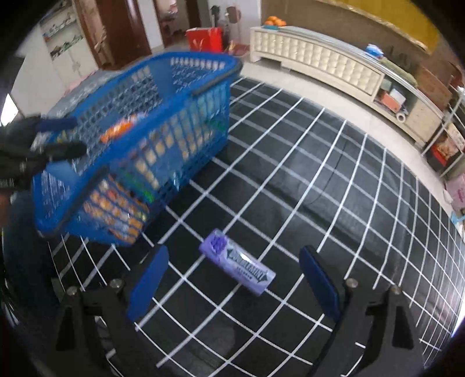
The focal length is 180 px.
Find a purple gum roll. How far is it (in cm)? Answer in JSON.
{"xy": [237, 262], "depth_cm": 15.7}
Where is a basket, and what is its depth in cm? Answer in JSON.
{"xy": [180, 122], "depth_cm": 14.4}
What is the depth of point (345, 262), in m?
0.166
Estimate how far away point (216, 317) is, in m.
0.150
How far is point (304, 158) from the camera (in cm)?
23.4
